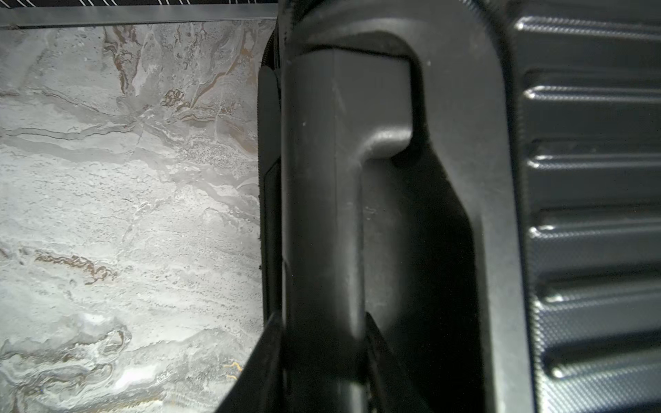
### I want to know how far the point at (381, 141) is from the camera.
About 2.9 inches.

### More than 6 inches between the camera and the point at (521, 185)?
No.

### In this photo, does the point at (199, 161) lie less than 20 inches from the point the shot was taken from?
Yes.

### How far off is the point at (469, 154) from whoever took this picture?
About 3.0 inches.

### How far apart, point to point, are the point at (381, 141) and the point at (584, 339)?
About 4.1 inches.

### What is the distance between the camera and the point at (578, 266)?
About 3.4 inches.

